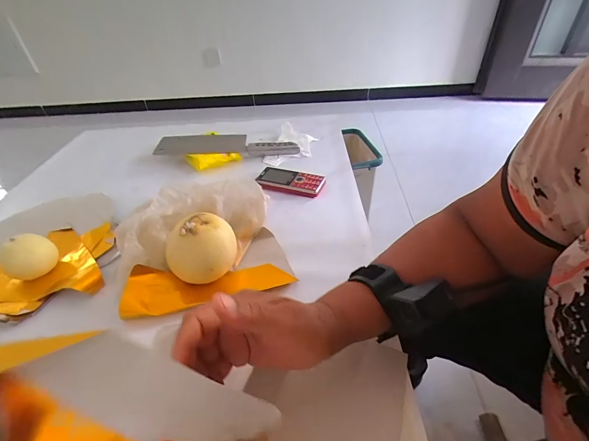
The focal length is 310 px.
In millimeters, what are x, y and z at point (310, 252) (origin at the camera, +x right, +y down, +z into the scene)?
(23, 46, 443)

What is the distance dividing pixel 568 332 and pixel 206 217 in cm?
36.8

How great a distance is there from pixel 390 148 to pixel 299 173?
843 mm

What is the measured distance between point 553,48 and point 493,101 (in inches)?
19.86

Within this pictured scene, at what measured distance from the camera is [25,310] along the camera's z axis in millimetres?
381

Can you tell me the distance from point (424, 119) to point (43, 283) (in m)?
1.339

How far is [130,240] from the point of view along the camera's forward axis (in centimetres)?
39.9

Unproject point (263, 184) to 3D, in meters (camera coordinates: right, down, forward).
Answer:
(-0.055, -0.063, 0.540)

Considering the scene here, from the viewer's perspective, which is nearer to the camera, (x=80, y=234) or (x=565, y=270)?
(x=565, y=270)

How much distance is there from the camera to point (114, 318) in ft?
1.228

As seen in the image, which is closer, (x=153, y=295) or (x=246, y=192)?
(x=153, y=295)

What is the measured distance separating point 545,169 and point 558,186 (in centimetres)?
1.7

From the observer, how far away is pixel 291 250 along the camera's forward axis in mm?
445

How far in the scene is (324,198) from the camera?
520 millimetres

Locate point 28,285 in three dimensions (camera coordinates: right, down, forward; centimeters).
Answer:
(-35.3, 8.6, 41.1)

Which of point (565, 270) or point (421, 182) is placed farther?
point (421, 182)

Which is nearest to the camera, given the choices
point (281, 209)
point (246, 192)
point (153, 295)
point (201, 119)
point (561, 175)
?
point (561, 175)

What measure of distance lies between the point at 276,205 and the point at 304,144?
0.610 feet

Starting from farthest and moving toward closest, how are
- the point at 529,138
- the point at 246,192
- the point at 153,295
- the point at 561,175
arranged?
the point at 246,192 > the point at 153,295 > the point at 529,138 > the point at 561,175

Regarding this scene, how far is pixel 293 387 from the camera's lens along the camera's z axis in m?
0.294

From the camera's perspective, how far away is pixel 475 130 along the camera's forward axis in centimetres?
130.0

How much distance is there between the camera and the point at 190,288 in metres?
0.388

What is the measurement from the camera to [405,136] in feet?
4.163
